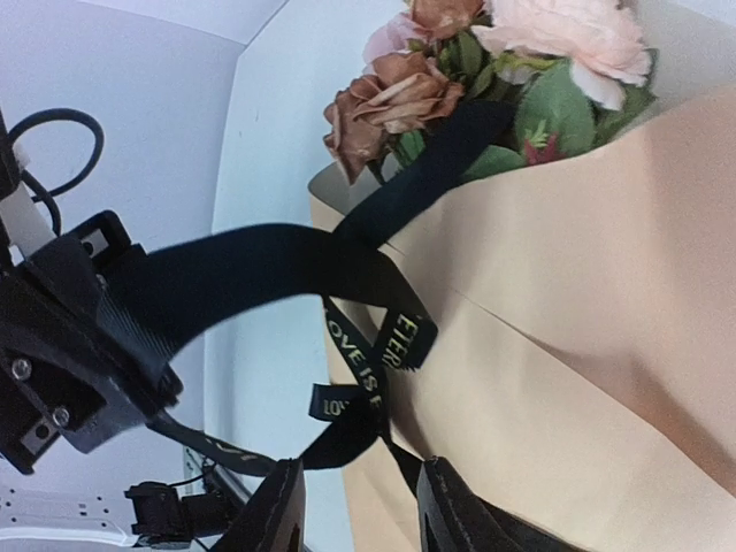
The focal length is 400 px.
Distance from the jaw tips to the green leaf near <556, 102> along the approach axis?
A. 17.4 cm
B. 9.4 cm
B.
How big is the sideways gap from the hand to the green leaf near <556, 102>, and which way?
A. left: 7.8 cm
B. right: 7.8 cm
B.
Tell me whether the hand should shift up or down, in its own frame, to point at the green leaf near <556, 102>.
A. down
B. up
B.
